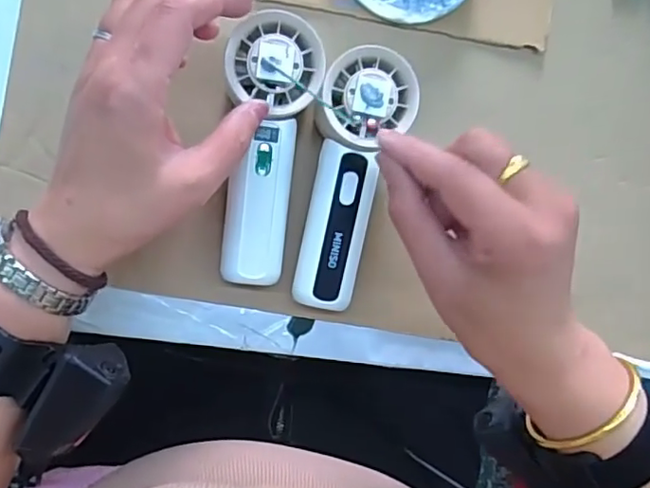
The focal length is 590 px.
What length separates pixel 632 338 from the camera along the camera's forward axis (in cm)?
43.4

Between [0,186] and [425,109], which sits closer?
[0,186]

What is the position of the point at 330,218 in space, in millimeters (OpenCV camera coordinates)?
(3, -15, 360)

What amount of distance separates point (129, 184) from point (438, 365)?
0.243m

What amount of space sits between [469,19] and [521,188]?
19.4 cm

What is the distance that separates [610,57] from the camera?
0.435 metres

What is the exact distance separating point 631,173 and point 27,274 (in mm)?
405

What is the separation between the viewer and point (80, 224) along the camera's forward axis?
0.278 meters

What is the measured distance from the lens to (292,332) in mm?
391

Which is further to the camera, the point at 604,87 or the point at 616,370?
the point at 604,87

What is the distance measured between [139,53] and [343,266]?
16.7 centimetres

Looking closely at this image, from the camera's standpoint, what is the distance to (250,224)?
35.3cm

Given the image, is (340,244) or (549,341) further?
(340,244)

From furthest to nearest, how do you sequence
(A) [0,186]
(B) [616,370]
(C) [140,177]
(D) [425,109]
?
(D) [425,109]
(A) [0,186]
(B) [616,370]
(C) [140,177]

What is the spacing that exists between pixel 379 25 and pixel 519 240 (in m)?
0.211

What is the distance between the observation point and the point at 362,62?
356mm

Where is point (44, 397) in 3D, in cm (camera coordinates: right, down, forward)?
(-14.3, 7.8, 29.1)

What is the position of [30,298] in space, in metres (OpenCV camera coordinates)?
(-0.143, 0.027, 0.280)

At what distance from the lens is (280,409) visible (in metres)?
0.444

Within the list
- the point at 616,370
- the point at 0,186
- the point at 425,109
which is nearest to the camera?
the point at 616,370

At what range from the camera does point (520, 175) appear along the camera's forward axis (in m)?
0.273

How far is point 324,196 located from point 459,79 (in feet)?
0.455

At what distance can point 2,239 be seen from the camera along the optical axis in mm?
287
